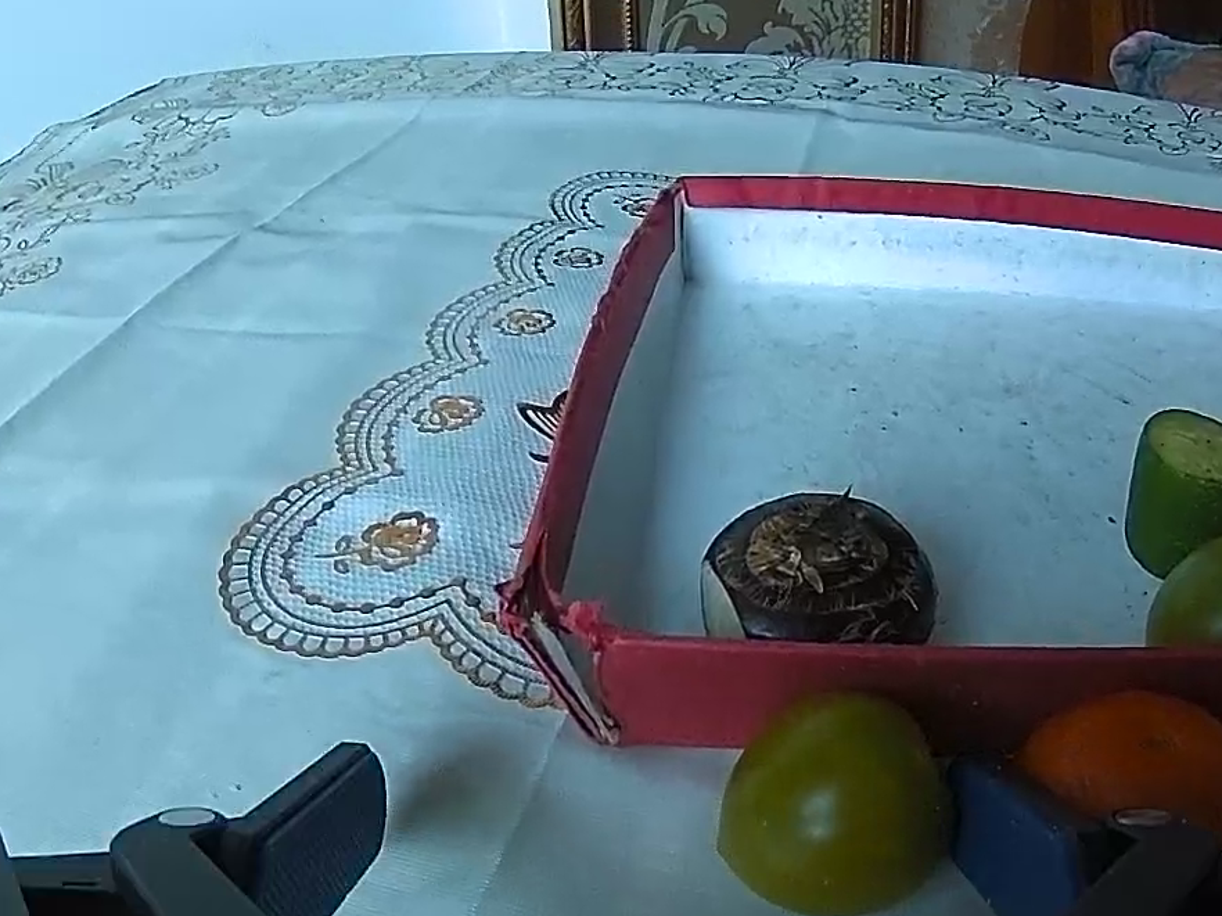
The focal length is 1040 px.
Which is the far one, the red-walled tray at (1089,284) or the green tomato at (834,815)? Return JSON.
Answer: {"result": "red-walled tray"}
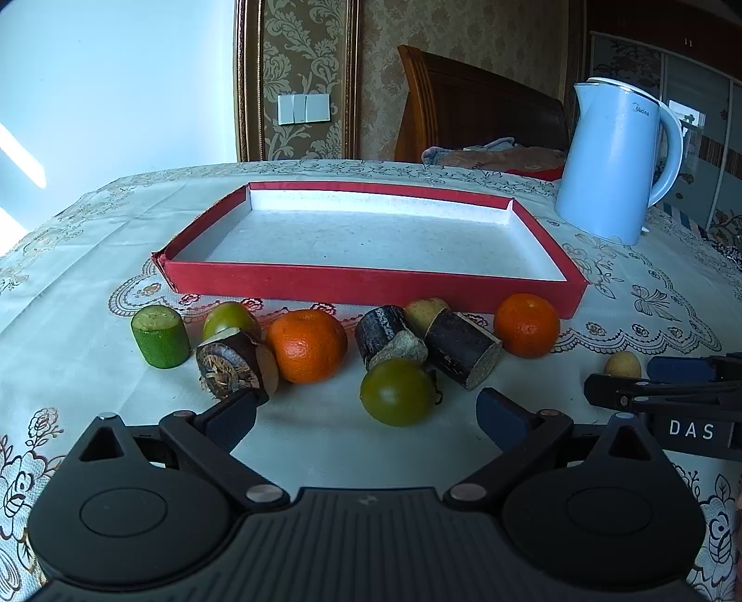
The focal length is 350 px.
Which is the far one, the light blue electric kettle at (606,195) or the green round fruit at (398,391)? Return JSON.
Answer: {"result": "light blue electric kettle"}
